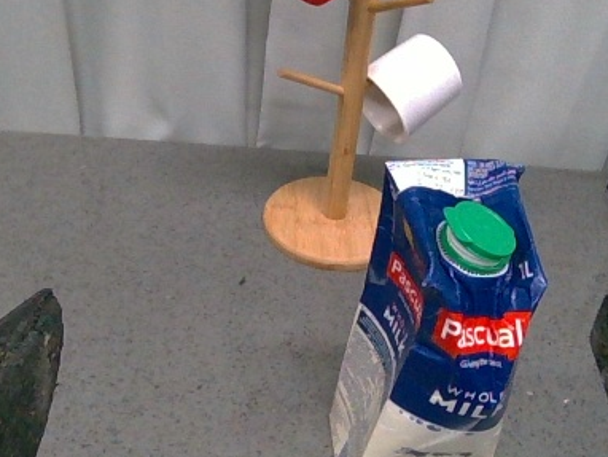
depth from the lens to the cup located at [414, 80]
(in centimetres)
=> approx. 50.8 centimetres
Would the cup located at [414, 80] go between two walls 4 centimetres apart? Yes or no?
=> no
